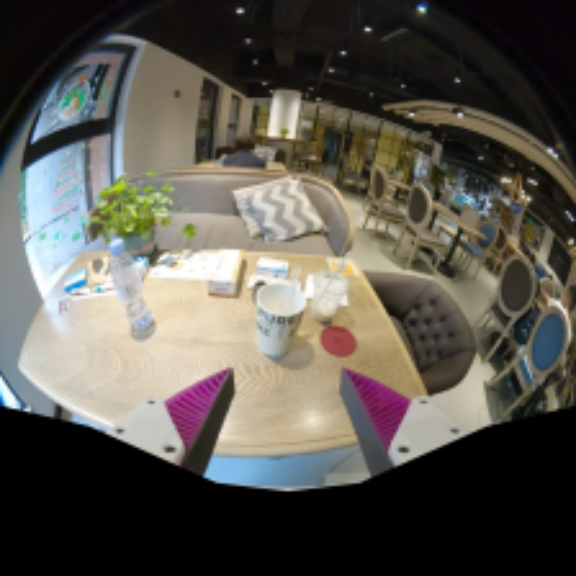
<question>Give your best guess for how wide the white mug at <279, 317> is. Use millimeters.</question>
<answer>Around 73 millimeters</answer>
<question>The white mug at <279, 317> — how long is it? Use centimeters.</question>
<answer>Around 14.5 centimeters</answer>
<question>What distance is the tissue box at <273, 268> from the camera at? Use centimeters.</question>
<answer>Around 66.8 centimeters</answer>
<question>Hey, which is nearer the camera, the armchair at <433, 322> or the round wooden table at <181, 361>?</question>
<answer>The round wooden table</answer>
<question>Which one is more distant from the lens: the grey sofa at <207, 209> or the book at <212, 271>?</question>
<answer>The grey sofa</answer>
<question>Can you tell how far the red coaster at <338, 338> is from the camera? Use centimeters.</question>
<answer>Around 51.6 centimeters</answer>
